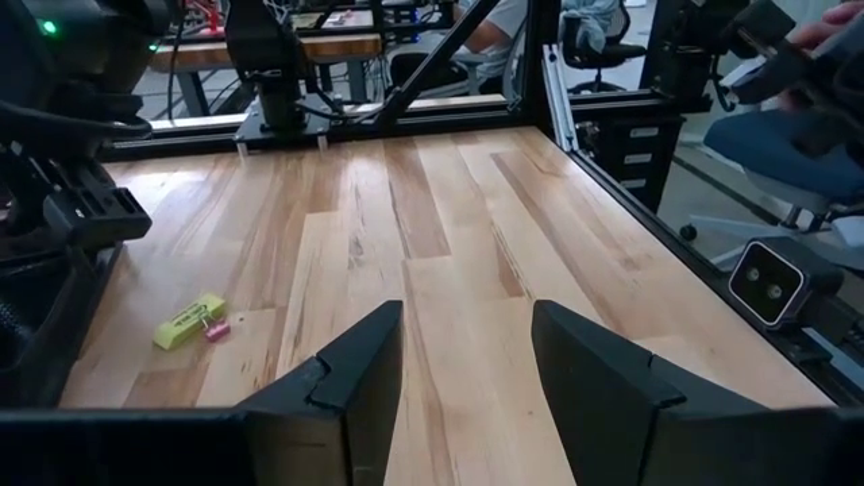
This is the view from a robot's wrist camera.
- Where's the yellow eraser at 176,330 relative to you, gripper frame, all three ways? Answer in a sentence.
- 19.0 centimetres to the left, 10.2 centimetres down and 16.7 centimetres forward to get there.
